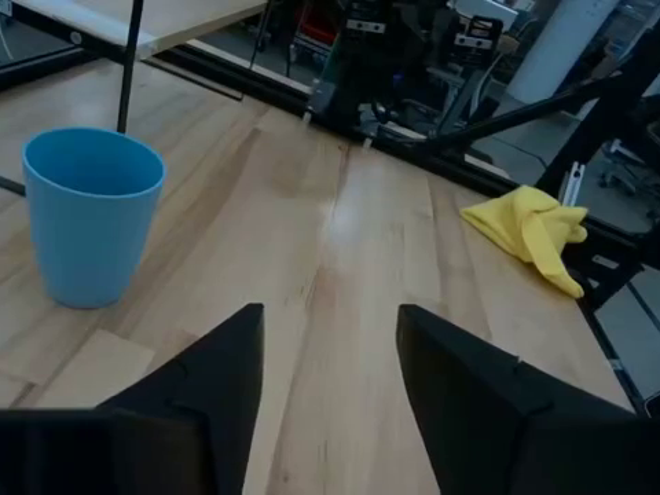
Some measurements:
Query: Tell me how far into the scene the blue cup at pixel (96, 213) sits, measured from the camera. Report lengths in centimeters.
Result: 24.1
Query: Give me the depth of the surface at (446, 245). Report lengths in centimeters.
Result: 57.9
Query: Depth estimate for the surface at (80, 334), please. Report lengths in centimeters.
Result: 27.5
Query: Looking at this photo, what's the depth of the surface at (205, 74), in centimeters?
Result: 72.0
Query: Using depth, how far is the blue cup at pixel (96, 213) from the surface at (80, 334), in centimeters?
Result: 8.8
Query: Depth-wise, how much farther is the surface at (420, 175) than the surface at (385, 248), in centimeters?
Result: 22.5
